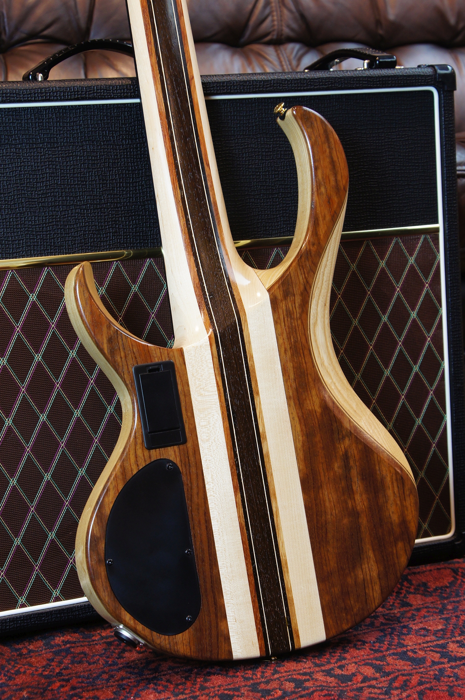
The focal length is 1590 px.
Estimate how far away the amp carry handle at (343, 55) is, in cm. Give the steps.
Edge pixels: (306, 66), (396, 63)
Real size ≈ 10.3 cm
Size in the image = √((396 - 306)² + (66 - 63)²) = 90 px
Depth = focal length · real size / size in the image = 1590 · 10.3 / 90 = 182.0 cm
